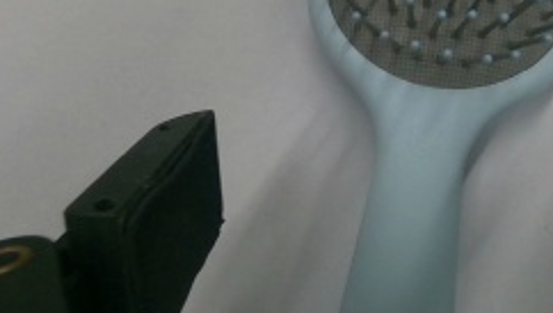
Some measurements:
How much more distant than point [158, 234] is point [526, 147]? Give it in centimetres. Answer in JSON.
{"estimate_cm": 4.7}
Give me the range from the camera to the hairbrush located at [449, 7]. Give it in centimetres. Answer in JSON.
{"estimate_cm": 10.3}
So how far away from us is point [506, 129] in this picture? Give it in centimetres. Answer in JSON.
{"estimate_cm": 12.2}
Find the depth of point [5, 35]. Give it in centimetres. Answer in JSON.
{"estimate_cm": 15.5}
Which sits further from the lens, point [462, 81] or point [177, 99]? Answer in JSON.
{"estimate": "point [177, 99]"}
